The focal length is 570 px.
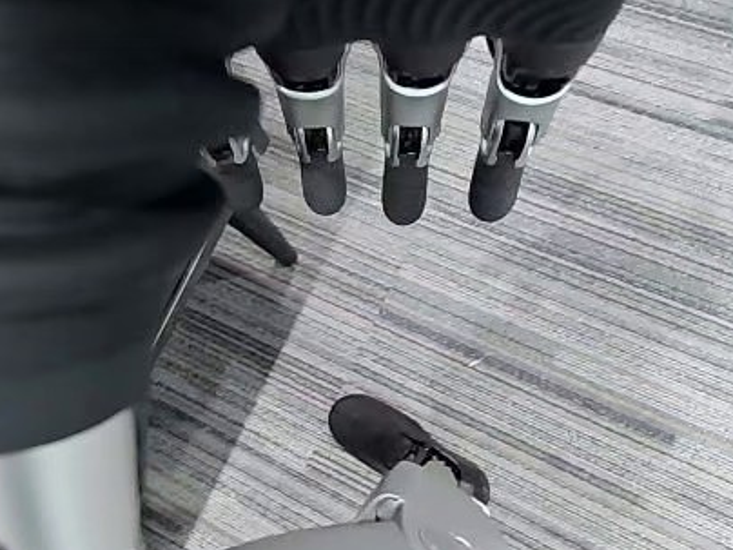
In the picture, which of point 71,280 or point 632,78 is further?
point 632,78

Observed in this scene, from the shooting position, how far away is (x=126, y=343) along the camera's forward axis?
0.205 feet

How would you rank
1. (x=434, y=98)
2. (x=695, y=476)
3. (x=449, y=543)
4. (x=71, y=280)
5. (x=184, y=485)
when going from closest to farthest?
(x=71, y=280)
(x=434, y=98)
(x=449, y=543)
(x=695, y=476)
(x=184, y=485)

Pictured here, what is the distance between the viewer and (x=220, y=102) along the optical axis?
0.06 metres

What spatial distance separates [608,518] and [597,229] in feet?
0.96

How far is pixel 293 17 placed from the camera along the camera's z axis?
81 mm

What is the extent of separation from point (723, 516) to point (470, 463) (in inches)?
9.25

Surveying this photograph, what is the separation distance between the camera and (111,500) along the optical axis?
0.07 metres

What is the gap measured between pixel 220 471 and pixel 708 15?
720 mm

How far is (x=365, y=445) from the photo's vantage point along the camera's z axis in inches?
22.15

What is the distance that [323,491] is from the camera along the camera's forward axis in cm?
57.6

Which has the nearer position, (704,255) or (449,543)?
(449,543)

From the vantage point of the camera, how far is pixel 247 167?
16.0 cm

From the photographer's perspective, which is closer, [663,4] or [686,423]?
[686,423]

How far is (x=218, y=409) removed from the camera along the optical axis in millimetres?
619

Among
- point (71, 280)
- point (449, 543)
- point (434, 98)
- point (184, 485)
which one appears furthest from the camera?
point (184, 485)

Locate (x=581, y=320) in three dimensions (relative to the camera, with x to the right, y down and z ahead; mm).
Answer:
(220, 48, 583)

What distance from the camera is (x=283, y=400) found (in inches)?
24.00

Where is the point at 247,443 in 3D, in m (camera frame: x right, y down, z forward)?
(-0.130, 0.185, 0.602)

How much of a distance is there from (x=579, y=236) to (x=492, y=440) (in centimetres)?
23.2

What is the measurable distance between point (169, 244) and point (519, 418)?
21.81 inches

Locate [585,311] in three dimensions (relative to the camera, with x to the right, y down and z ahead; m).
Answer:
(0.224, 0.038, 0.585)

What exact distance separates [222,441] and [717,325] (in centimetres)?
52.4
